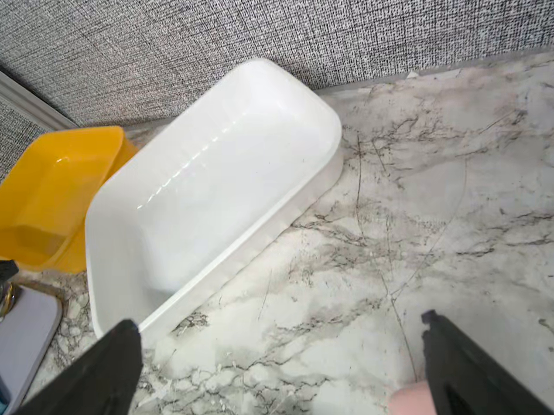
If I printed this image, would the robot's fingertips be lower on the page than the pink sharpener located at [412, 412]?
no
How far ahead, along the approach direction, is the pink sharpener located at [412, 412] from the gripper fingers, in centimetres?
3.7 cm
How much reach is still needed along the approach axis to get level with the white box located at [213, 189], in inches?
13.4 in
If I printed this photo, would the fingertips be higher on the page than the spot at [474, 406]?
yes
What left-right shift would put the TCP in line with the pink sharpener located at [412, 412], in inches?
3.2 in right
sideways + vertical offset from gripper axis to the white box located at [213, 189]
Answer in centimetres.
11.0 cm left, 14.2 cm down
